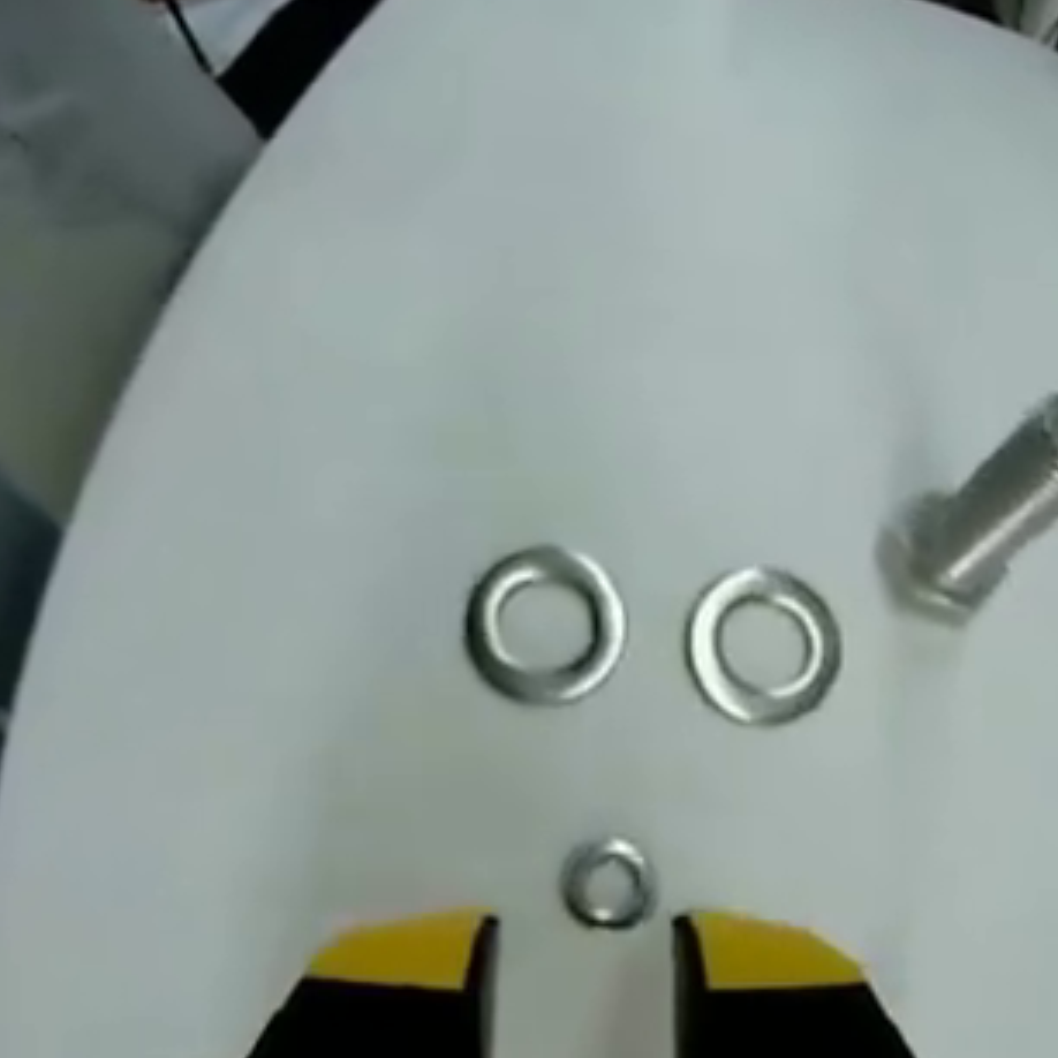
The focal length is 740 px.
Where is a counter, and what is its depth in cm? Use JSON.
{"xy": [465, 202], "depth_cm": 21.1}
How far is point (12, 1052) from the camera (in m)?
0.12
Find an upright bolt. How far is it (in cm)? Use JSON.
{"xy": [1000, 496], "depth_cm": 12.3}
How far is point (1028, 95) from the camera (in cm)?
25.2
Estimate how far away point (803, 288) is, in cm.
19.6
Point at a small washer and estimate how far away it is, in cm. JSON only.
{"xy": [613, 879], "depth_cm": 14.4}
